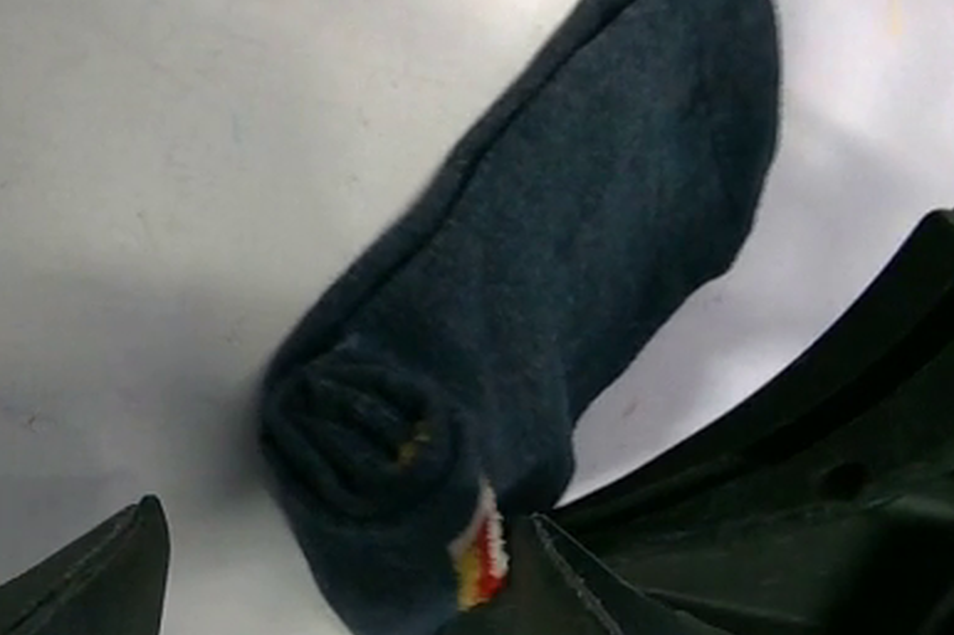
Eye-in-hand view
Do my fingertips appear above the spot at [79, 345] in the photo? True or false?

False

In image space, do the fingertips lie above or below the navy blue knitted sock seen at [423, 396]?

Below

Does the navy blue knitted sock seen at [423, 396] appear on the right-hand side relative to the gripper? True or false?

True

